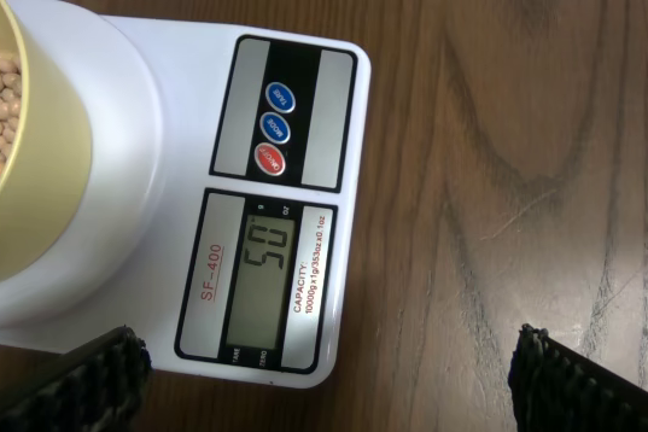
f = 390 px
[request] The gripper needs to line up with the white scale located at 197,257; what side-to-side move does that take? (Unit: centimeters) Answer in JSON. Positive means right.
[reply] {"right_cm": -5.4}
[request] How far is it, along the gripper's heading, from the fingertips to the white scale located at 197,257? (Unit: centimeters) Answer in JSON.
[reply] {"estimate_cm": 6.4}
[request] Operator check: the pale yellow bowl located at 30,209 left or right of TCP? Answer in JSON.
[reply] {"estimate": "left"}
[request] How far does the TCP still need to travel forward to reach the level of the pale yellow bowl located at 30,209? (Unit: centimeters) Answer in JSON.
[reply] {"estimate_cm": 3.4}
